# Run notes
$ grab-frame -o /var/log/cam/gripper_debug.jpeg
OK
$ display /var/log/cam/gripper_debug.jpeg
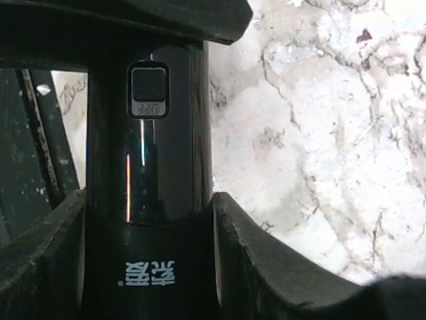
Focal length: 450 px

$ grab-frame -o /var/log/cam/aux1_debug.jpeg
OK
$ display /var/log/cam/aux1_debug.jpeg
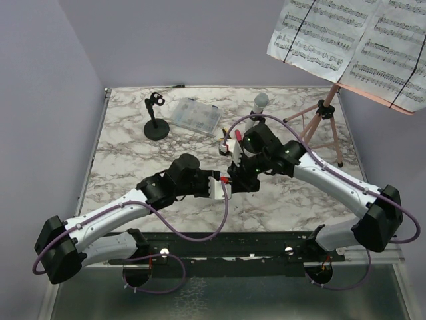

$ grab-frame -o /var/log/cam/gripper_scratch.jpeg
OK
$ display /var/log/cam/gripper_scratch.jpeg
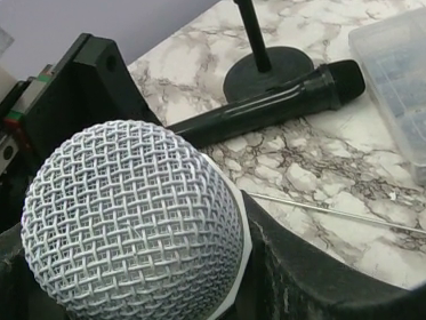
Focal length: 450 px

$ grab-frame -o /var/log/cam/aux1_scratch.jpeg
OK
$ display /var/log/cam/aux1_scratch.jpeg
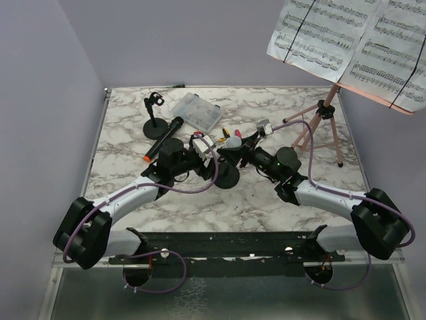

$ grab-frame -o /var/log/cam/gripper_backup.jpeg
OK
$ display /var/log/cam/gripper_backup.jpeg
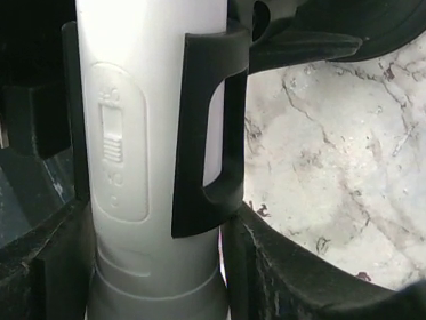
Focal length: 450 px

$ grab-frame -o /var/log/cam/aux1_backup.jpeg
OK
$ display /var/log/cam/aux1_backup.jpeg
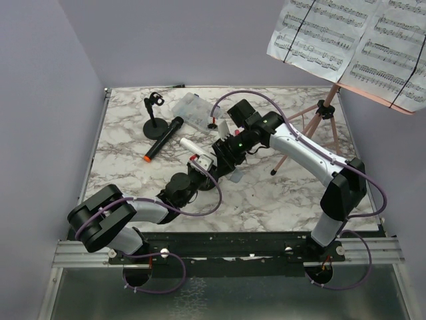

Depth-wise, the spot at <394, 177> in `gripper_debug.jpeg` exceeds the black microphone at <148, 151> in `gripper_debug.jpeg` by 17 cm.
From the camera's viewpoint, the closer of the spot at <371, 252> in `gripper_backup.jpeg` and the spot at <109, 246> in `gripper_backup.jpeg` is the spot at <109, 246> in `gripper_backup.jpeg`.
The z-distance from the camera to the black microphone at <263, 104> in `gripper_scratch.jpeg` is 48 cm.
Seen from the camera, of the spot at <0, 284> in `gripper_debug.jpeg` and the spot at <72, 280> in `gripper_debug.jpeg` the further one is the spot at <72, 280> in `gripper_debug.jpeg`.
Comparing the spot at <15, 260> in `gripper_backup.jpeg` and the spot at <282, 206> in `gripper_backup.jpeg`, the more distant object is the spot at <282, 206> in `gripper_backup.jpeg`.
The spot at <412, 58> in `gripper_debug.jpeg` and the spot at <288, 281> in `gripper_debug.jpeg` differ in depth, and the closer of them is the spot at <288, 281> in `gripper_debug.jpeg`.
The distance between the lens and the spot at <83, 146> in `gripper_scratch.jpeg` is 10 cm.
